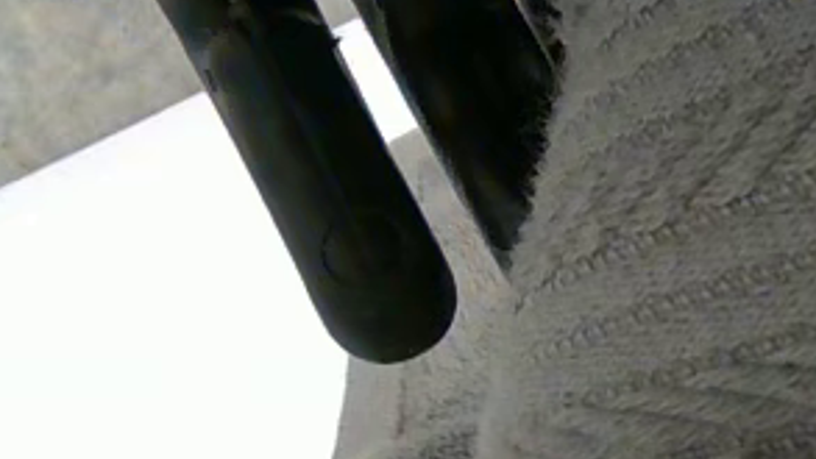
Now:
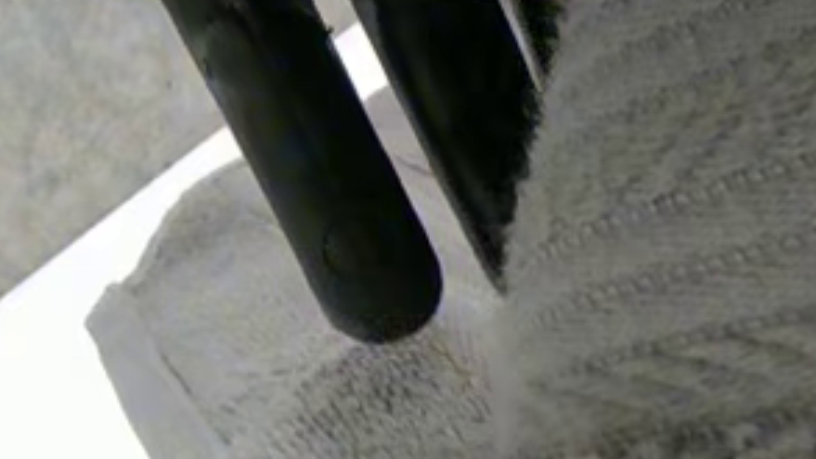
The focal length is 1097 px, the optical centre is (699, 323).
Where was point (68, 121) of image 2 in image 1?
[134, 22]
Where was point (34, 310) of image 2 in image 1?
[67, 189]
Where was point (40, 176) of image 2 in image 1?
[96, 67]
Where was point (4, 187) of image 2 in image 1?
[62, 70]
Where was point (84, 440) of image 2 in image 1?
[93, 322]
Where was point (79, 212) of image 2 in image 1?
[125, 107]
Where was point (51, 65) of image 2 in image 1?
out of view
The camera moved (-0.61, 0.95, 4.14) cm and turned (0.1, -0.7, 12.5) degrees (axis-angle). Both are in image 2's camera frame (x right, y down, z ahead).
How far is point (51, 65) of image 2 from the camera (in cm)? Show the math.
In image 1: out of view, so can't triangulate
Depth by eye ≈ 53.4 cm
